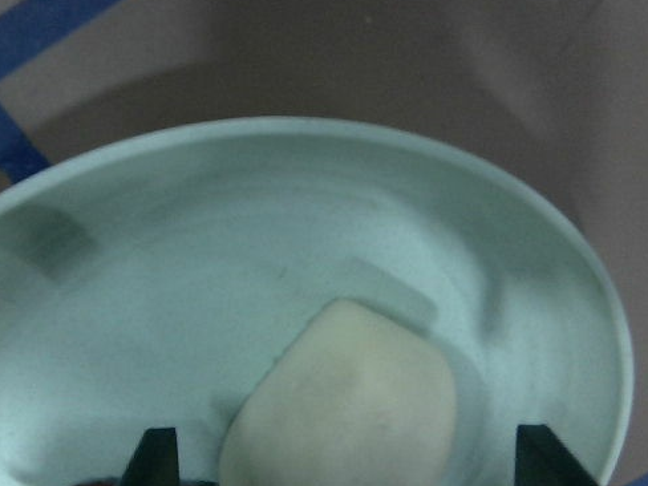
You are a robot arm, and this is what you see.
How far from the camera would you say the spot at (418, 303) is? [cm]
That's 16.9 cm.
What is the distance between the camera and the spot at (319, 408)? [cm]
I'd estimate 14.9 cm.
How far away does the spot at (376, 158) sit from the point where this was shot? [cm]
Around 13.1 cm.
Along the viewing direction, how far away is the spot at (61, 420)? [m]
Somewhere near 0.161 m.
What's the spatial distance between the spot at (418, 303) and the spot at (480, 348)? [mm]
About 27 mm.
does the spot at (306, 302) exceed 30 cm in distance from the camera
No.
